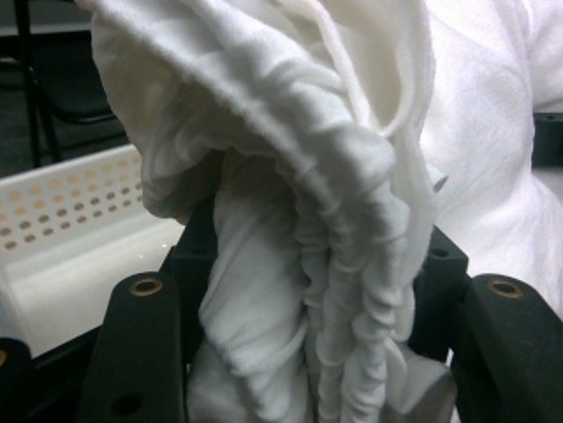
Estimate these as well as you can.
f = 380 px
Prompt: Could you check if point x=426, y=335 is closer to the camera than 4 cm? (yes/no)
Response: no

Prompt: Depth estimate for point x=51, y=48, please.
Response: about 102.4 cm

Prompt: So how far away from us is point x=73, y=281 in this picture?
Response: about 32.5 cm

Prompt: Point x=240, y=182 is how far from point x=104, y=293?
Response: about 29.1 cm

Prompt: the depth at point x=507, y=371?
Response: about 5.6 cm

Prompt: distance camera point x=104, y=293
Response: about 32.2 cm

